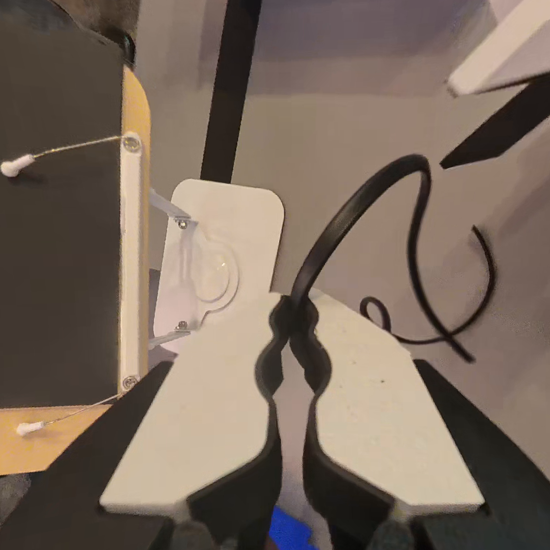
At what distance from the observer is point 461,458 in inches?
2.55

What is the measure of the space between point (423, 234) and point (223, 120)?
11.00 inches

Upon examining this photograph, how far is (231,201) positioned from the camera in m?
0.485

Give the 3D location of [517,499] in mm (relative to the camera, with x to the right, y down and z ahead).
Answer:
(40, 37, 57)

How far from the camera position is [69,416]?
0.979ft

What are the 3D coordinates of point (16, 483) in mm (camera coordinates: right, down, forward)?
(-1354, 1109, 1965)

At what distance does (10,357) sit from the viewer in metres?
0.305

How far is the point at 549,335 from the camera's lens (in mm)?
325

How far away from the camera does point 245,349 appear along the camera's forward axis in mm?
96

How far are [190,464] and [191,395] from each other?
1.8cm

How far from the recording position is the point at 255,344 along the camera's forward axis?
0.321 ft

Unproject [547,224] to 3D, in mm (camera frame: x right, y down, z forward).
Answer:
(240, -42, 333)

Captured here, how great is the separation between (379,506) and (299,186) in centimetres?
41.3

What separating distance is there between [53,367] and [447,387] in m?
0.320

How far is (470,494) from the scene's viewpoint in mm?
58

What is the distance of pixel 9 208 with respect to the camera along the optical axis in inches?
12.22
